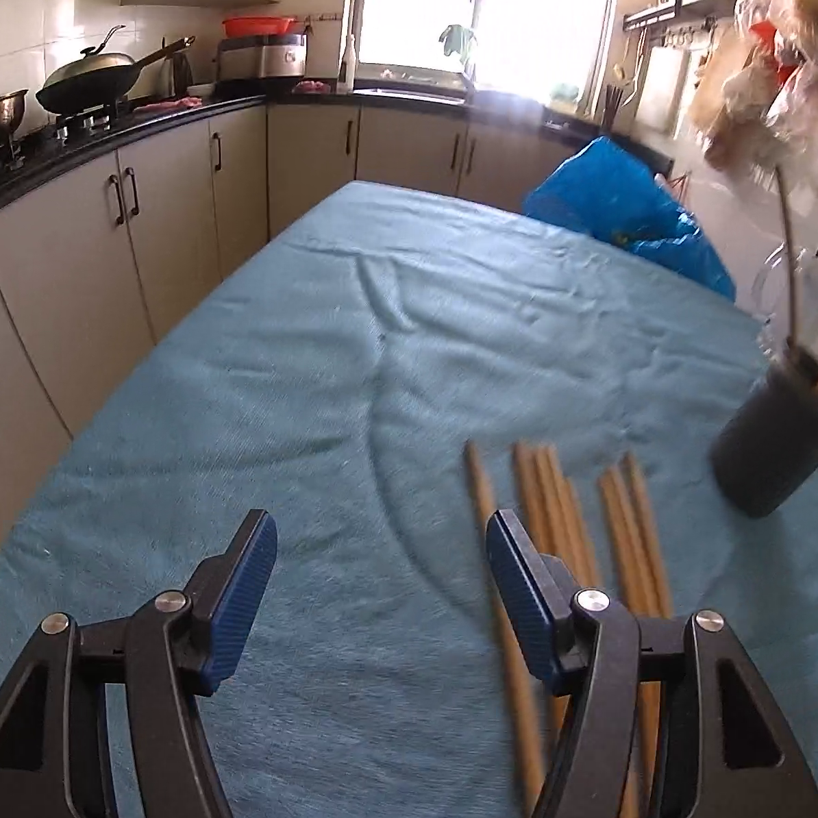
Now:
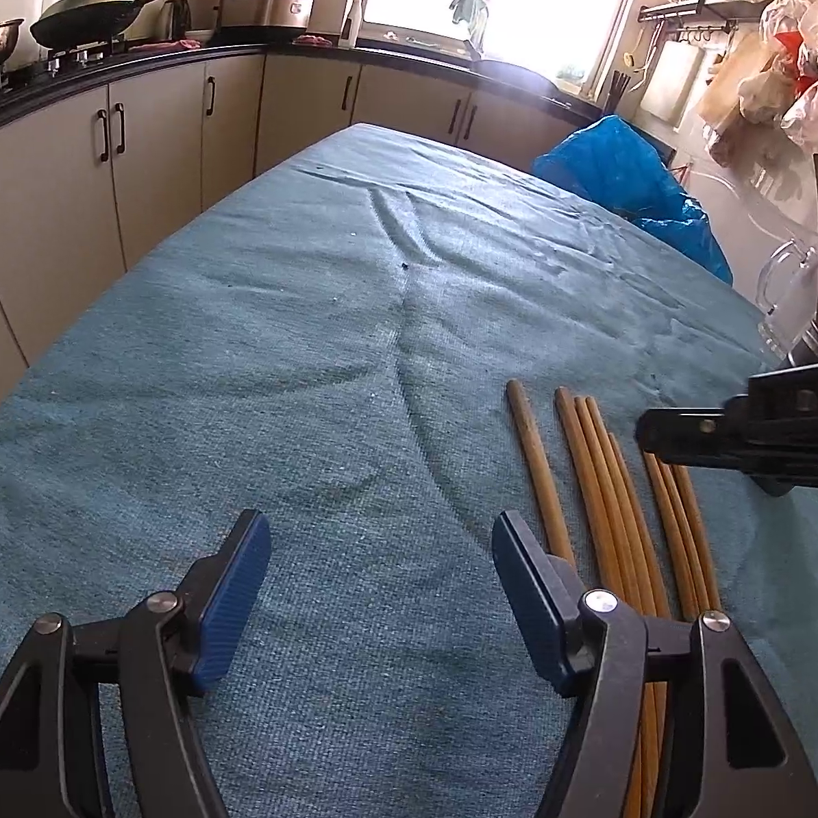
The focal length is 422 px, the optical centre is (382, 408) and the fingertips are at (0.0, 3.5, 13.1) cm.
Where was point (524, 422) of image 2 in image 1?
[478, 477]
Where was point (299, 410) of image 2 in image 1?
[284, 478]
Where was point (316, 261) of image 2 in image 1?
[301, 340]
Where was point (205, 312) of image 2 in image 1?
[207, 397]
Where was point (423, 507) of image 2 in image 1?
[381, 555]
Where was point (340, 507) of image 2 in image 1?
[314, 556]
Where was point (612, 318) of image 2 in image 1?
[584, 361]
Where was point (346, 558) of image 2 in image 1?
[316, 595]
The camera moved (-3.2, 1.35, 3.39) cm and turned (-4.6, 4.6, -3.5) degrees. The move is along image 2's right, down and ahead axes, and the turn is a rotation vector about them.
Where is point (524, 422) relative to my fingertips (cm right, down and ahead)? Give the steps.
In image 1: (478, 477)
Lens distortion: small
Corrected for the turn = (478, 477) rotated by (4.6, -4.6, 3.5) degrees = (439, 446)
Disparity in x = 439 − 524 = -85 px
Pixels from centre = 439 − 382 = 57 px
Depth = (focal length × move right − pixels from centre × move ahead) ÷ disparity = (422 × (-3.2) − 57 × 3.39) ÷ (-85) = (-1350.4 − 193.23) ÷ (-85) = -1543.63 ÷ (-85) = 18.2 cm
Right of the camera ≈ 6.4 cm
Down from the camera ≈ 0.6 cm
Offset = (right, down, depth) − fingertips = (6.4, 0.6, 18.2) − (0.0, 3.5, 13.1) = (6.4, -2.9, 5.1) cm
Would closing now pinch that exact spot? no
